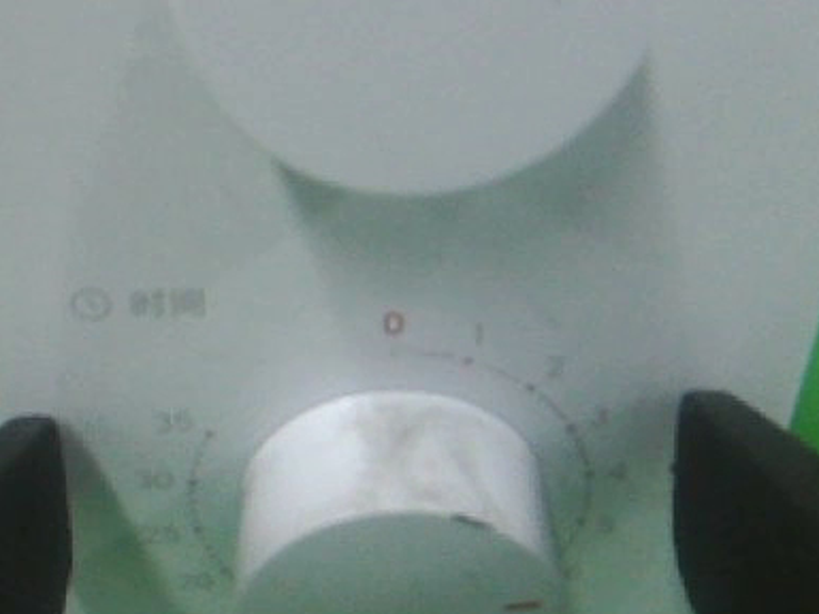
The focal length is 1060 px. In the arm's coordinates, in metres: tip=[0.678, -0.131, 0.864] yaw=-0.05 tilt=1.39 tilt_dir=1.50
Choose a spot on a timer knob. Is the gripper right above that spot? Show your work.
Timer knob: at (397, 544)
Going straight down, the gripper lands at: (360, 476)
Gap right in the picture ≈ 0.004 m
Gap up in the picture ≈ -0.011 m
Picture right, in the arm's axes = (cos(yaw), sin(yaw)) = (cos(-0.05), sin(-0.05)) = (0.999, -0.050)
Picture up, in the arm's axes = (-sin(yaw), cos(yaw)) = (0.050, 0.999)
Move = gap right × picture right + gap up × picture up = 0.004 × (0.999, -0.050) + (-0.011) × (0.050, 0.999) = (0.003, -0.011) m
Goal = tip + move = (0.678, -0.131) + (0.003, -0.011) = (0.681, -0.142) m
Length of the move = √(0.003² + (-0.011)²) = 0.011 m
Lined up (within 0.02 m)? 0.011 < 0.02, so yes
